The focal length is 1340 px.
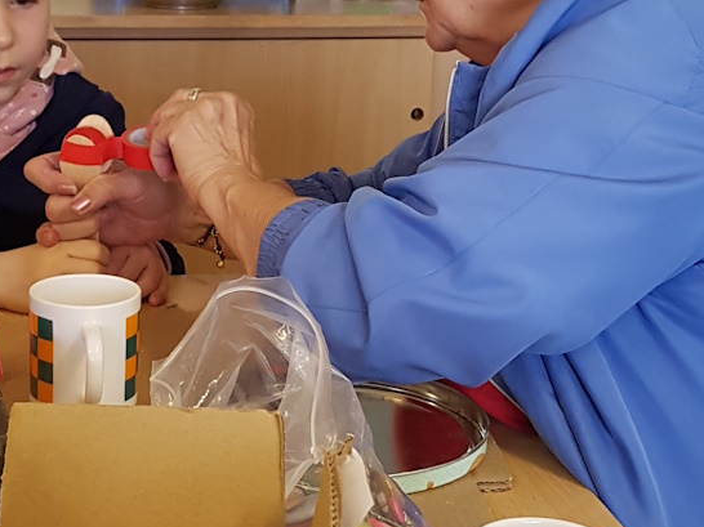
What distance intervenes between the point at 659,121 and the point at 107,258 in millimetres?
587

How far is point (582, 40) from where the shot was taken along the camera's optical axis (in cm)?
95

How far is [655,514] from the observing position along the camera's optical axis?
1006 mm

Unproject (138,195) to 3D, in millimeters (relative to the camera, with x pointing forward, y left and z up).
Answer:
(1355, 217, 70)

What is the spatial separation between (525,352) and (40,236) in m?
0.54

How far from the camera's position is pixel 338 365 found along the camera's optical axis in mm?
971

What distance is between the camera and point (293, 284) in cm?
97

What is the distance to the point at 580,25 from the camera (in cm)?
97

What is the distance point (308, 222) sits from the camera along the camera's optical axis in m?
1.01

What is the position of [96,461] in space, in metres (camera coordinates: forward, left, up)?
(0.66, 0.12, -0.10)

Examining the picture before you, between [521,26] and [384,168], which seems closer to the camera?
[521,26]

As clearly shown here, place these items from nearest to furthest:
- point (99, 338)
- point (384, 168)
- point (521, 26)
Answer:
1. point (99, 338)
2. point (521, 26)
3. point (384, 168)

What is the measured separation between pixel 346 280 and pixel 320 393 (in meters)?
0.13

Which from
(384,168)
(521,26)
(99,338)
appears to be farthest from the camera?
(384,168)

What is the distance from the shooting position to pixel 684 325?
1.03m

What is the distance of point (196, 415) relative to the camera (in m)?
0.67

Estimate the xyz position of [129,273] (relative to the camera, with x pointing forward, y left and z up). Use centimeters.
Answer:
(133, 22, -1)

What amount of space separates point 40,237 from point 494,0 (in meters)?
0.50

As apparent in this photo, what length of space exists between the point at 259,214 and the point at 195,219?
1.22 ft

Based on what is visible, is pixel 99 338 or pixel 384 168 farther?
pixel 384 168

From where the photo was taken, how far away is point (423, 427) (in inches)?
41.3

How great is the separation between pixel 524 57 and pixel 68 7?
1.63 metres
